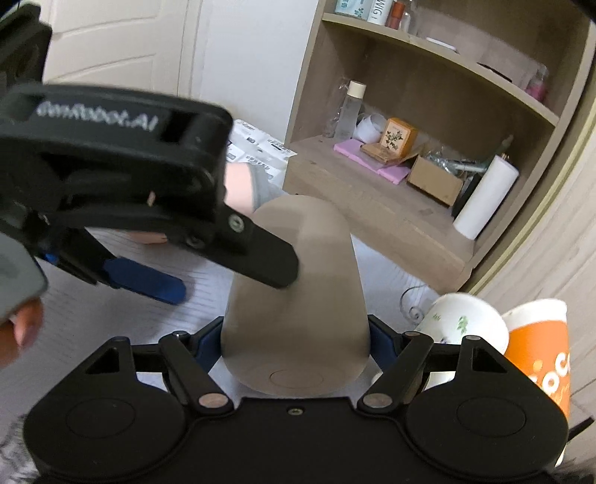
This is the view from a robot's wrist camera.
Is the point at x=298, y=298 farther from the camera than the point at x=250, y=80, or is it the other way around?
the point at x=250, y=80
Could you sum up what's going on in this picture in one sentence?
A black gripper holds a smooth, rounded beige object above a pale surface, with cups to the right and wooden shelves of small items behind.
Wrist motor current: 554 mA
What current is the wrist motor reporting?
554 mA
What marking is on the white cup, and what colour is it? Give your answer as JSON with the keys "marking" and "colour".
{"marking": "small leafy print", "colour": "green"}
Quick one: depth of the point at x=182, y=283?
about 181 mm
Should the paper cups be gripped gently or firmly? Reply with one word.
Gently
